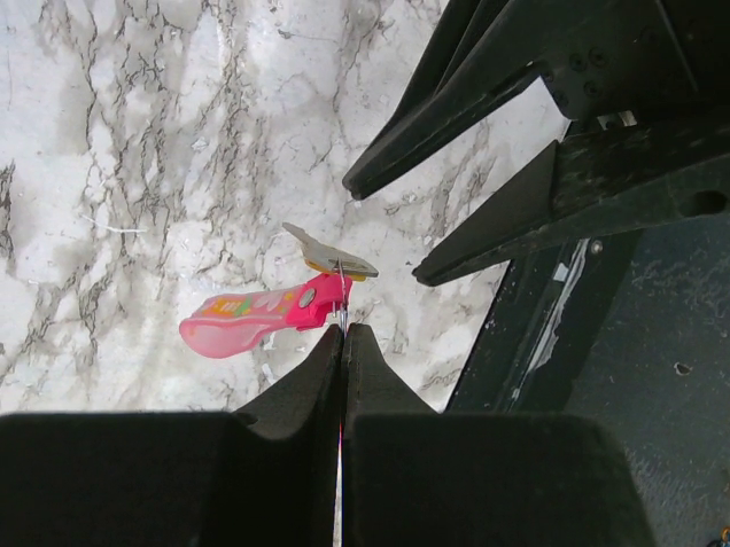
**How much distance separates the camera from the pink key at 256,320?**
6.4 in

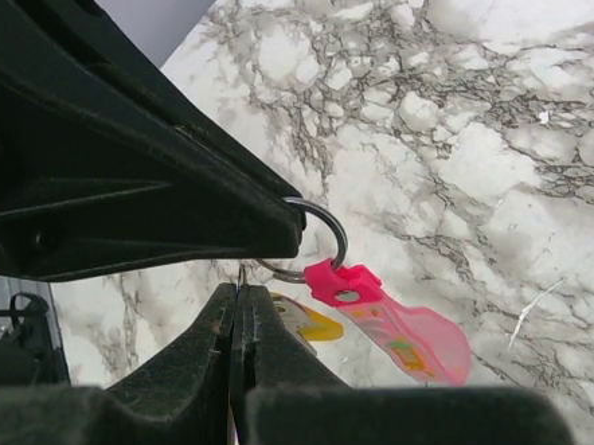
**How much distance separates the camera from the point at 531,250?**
10.9 in

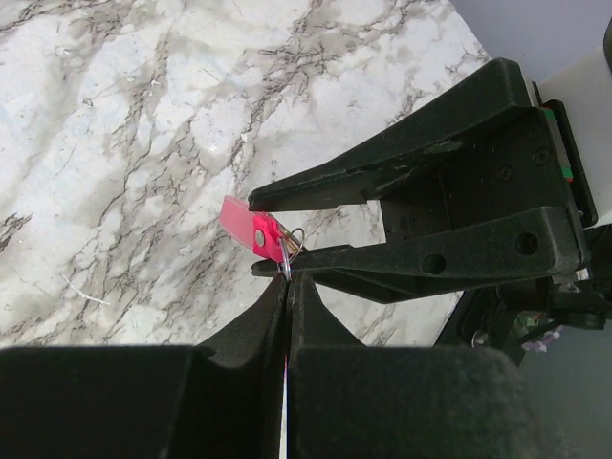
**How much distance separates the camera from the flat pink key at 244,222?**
7.2 in

